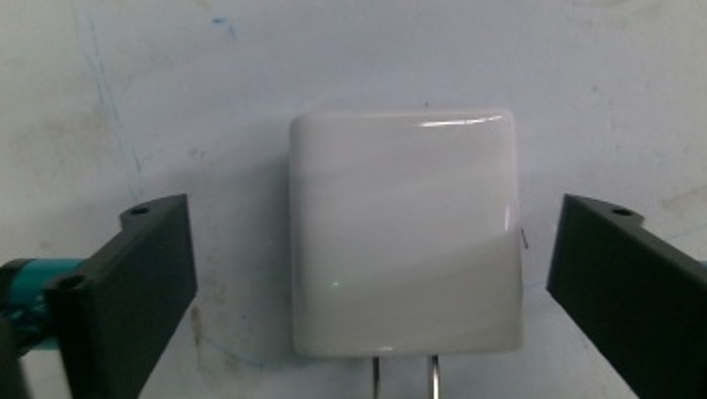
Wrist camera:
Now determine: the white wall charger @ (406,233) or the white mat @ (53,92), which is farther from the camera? The white mat.
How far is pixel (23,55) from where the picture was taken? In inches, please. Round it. 5 inches.
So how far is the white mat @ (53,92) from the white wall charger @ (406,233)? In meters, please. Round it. 0.10 meters.
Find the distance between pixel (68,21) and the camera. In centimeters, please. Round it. 12 centimeters.
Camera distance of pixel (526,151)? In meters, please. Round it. 0.12 meters.
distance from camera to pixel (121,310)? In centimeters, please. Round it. 7 centimeters.
